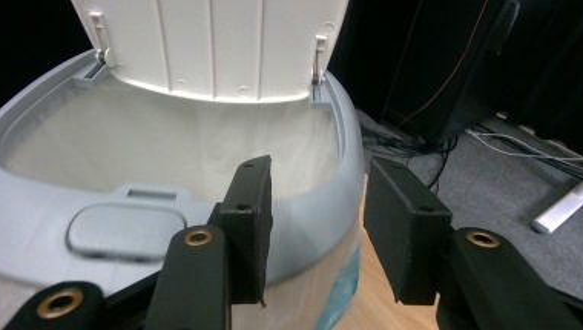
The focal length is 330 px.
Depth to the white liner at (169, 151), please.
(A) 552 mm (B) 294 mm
(B)
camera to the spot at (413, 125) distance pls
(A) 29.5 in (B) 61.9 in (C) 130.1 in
(B)
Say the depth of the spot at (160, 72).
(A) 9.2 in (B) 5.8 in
(A)
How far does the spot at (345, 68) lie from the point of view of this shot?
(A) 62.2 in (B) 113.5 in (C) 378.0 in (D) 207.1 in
(A)
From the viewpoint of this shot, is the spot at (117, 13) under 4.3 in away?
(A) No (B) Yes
(A)
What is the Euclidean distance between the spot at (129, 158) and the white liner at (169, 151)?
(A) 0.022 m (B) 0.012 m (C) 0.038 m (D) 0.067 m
(C)
